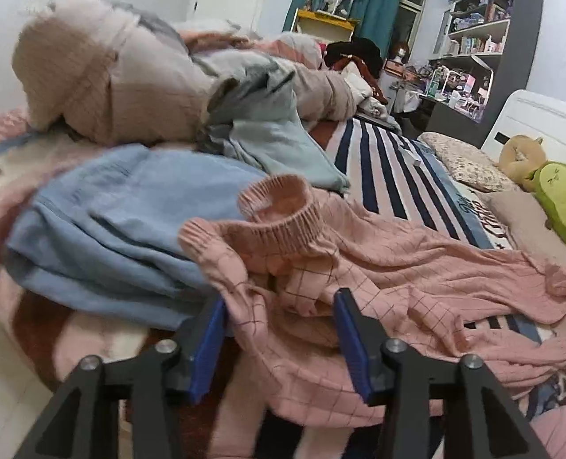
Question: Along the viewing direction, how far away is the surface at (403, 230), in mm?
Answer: about 404 millimetres

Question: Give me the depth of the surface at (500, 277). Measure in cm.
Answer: about 39.1 centimetres

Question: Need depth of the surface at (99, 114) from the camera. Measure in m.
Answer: about 0.365 metres

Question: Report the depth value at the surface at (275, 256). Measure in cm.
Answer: about 14.7 centimetres

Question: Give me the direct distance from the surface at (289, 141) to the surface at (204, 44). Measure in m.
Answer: about 0.388 metres

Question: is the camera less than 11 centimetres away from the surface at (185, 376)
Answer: yes

